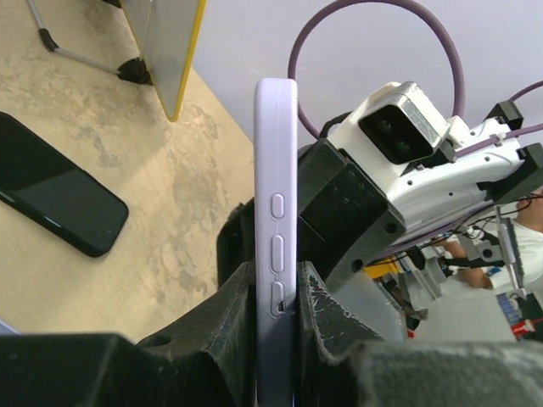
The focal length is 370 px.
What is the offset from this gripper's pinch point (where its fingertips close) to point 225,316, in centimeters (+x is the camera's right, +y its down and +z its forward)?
(-1.4, 0.1, -6.1)

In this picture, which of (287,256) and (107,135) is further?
(107,135)

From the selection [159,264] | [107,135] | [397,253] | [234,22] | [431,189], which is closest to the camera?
[431,189]

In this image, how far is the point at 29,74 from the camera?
40.7 cm

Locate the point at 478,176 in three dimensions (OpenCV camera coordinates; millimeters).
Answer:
(233, -30, 393)

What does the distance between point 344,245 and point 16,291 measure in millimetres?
260

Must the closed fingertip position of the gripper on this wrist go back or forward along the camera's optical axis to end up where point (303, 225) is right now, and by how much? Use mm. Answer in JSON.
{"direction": "forward", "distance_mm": 100}

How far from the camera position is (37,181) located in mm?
345

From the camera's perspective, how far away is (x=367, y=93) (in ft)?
2.34

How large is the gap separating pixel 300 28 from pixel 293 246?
66.7cm

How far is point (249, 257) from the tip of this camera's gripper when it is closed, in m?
0.08

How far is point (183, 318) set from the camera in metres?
0.09

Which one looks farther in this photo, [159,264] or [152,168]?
[152,168]

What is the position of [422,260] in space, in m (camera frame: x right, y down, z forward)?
(0.407, 0.154, 0.952)

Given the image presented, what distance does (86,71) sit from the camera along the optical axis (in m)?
0.48

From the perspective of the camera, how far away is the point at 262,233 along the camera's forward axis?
0.341 feet

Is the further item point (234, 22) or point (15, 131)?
point (234, 22)

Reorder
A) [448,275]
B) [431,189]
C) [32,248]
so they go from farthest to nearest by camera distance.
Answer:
1. [448,275]
2. [431,189]
3. [32,248]

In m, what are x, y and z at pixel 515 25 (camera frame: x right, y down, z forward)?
(0.425, -0.312, 0.602)

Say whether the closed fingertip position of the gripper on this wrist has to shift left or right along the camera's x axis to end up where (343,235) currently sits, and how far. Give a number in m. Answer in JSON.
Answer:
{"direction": "right", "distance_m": 0.046}

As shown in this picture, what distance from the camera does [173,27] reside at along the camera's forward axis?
1.346 feet

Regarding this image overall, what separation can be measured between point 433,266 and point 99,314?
1384 millimetres

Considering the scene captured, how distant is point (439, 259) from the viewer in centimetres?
145.8

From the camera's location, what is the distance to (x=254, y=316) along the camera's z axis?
0.348 feet

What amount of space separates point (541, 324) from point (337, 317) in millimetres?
3397

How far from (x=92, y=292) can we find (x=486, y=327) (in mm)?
3173

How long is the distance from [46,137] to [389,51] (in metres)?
0.57
